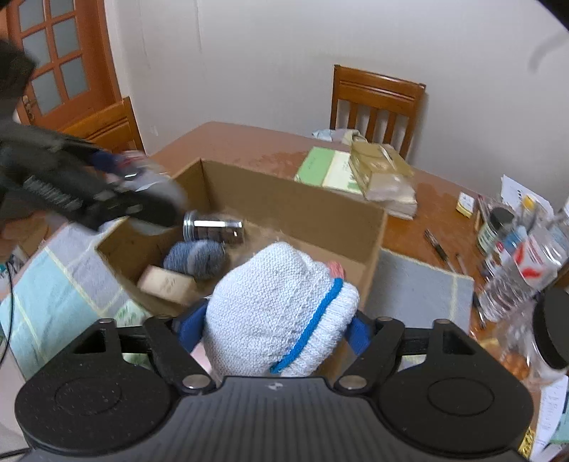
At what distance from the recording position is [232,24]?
968mm

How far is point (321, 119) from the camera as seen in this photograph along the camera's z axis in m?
1.158

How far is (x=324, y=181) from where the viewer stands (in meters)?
0.486

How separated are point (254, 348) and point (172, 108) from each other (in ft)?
6.107

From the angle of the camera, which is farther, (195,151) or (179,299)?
(195,151)

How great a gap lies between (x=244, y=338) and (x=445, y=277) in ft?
1.217

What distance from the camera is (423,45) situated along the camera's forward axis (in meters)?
0.690

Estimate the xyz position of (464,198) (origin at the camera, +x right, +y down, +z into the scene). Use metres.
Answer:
(0.428, -0.103, 0.483)

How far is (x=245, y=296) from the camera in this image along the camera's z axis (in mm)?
111

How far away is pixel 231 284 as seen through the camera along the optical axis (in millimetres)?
116

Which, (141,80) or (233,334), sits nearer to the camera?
(233,334)

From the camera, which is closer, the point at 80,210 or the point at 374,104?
the point at 80,210

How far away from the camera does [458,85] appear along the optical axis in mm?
721

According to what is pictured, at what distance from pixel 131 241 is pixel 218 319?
268 mm

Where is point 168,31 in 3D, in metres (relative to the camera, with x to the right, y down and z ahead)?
(-0.641, -1.277, 1.108)

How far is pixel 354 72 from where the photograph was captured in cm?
88.3

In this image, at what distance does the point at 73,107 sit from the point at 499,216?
7.647 feet

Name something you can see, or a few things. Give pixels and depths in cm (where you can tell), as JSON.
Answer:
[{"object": "black-lidded jar", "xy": [548, 327]}, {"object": "checked cloth", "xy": [420, 288], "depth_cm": 34.3}, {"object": "blue-grey knit ball", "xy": [196, 257], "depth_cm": 33.8}, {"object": "beige packet", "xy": [165, 284], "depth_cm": 33.0}, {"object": "silver-lidded jar", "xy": [213, 229], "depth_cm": 38.1}]
